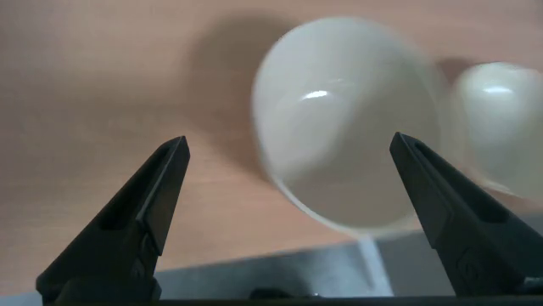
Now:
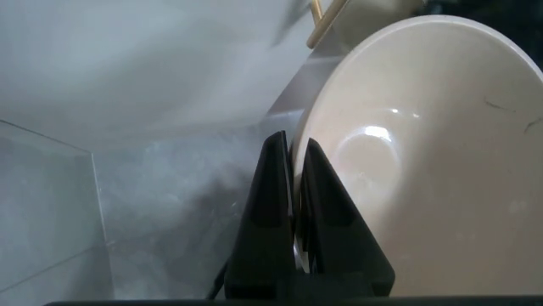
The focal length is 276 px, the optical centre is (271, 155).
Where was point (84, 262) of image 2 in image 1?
out of view
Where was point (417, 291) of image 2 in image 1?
out of view
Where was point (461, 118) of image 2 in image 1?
out of view
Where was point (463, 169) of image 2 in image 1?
out of view
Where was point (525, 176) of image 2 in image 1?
out of view
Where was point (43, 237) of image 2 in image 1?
out of view
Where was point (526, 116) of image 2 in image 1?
out of view
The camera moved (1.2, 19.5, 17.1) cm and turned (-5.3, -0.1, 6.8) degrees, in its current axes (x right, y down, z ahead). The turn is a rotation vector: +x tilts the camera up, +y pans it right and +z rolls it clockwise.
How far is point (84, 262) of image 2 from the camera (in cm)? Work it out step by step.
Same point in image 1: out of view, so can't triangulate
Depth ≈ 57.7 cm
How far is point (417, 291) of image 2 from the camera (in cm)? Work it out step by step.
Same point in image 1: out of view, so can't triangulate
Depth ≈ 14.6 cm
